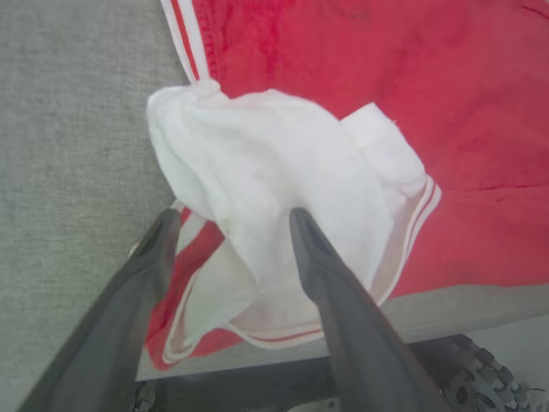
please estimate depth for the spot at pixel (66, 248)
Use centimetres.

I'd estimate 11.1 centimetres.

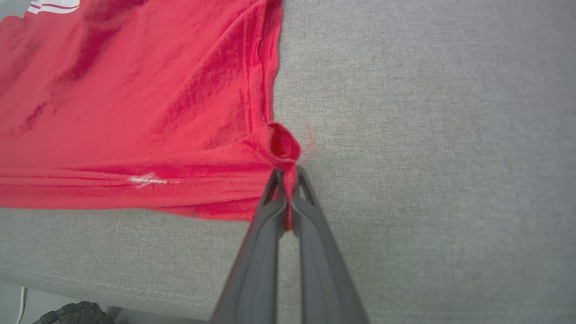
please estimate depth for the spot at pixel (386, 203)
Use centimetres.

I'd estimate 14.9 centimetres.

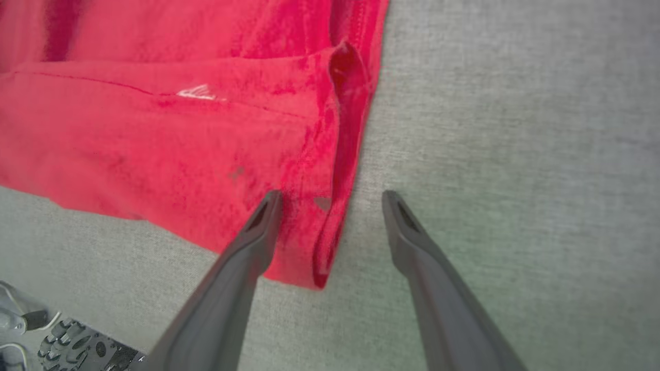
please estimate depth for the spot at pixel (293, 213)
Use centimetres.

I'd estimate 11.4 centimetres.

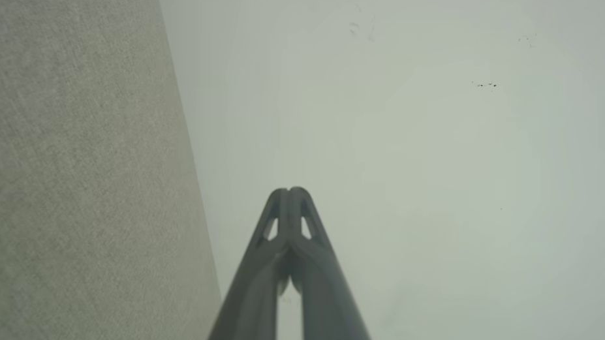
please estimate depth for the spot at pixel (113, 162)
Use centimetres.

I'd estimate 23.5 centimetres.

